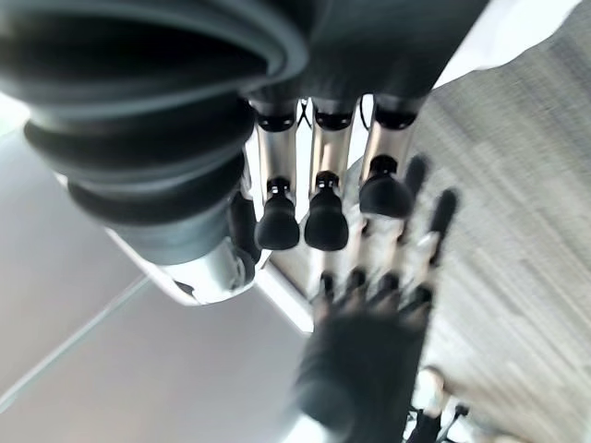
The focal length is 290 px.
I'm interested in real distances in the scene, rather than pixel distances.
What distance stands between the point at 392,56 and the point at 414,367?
0.162 m

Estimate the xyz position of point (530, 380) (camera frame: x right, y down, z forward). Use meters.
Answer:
(0.966, 0.564, 1.124)

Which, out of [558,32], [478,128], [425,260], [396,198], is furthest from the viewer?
[478,128]

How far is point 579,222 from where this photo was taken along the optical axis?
0.694m

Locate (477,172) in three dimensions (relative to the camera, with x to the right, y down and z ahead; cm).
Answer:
(52.2, -16.9, 77.9)

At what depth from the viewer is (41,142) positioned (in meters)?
0.064

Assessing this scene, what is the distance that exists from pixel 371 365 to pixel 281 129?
0.134m

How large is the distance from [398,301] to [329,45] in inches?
6.13

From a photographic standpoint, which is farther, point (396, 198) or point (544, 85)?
point (544, 85)

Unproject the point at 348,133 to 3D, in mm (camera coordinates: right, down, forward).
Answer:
(21, -33, 93)

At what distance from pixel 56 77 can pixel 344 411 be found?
168 mm

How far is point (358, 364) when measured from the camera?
161 mm

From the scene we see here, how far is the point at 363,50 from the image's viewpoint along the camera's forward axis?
6.8 centimetres

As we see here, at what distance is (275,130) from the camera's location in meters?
0.097

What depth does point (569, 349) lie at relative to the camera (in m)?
0.931

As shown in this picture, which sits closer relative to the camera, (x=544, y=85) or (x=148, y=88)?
(x=148, y=88)

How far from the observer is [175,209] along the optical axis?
0.067 meters

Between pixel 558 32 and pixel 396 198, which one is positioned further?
pixel 558 32

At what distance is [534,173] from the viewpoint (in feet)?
2.284

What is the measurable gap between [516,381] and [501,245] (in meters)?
0.715

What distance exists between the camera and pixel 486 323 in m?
1.098

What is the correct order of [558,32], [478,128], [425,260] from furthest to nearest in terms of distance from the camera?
[478,128]
[558,32]
[425,260]

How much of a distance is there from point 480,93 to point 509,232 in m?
0.395
